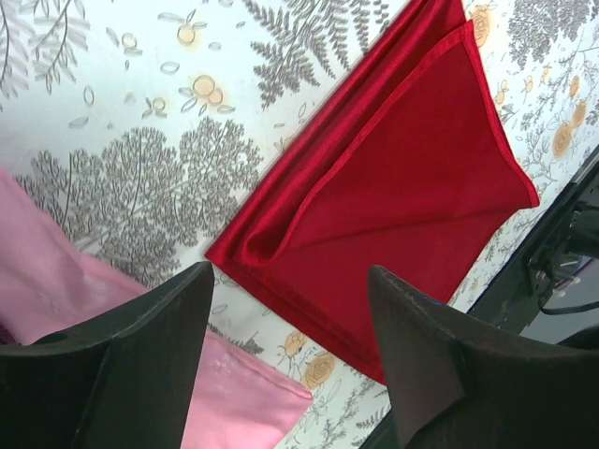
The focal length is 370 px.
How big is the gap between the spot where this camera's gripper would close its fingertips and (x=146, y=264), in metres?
0.084

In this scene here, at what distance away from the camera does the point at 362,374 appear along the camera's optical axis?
1.021ft

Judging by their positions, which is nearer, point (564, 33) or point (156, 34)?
point (156, 34)

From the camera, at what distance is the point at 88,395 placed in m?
0.060

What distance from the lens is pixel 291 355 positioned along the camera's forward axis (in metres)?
0.261

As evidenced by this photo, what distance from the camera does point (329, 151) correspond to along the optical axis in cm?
22.5

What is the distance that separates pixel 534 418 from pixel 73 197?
180 mm

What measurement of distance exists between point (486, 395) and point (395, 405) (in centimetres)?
5.6

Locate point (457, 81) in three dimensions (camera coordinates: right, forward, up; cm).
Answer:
(12.7, 28.0, 11.2)

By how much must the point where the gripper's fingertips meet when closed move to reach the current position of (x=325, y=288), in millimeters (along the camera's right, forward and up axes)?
(25, 111, -25)

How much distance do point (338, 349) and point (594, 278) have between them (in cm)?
51.8

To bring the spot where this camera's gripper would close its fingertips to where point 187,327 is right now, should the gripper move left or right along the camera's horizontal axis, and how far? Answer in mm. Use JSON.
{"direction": "left", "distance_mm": 31}

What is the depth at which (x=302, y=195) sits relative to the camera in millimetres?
223

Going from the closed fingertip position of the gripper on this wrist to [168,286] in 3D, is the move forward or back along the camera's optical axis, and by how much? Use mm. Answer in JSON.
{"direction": "back", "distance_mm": 38}

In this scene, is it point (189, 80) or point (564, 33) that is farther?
point (564, 33)

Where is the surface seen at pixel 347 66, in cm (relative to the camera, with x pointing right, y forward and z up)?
(3.5, 22.7, 10.0)

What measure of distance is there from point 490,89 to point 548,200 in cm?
19.1

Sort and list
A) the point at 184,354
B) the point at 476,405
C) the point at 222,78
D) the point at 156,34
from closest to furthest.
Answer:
the point at 476,405 < the point at 184,354 < the point at 156,34 < the point at 222,78

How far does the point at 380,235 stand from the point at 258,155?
0.119 m

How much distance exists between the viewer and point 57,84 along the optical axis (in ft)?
0.496

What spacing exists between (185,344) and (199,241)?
0.096 metres

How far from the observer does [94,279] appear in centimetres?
16.4

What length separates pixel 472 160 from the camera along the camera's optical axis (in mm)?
315

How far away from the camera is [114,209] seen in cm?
17.5

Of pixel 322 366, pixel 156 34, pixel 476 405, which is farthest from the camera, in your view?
pixel 322 366

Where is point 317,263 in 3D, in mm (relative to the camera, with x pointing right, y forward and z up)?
(17, 250, -24)
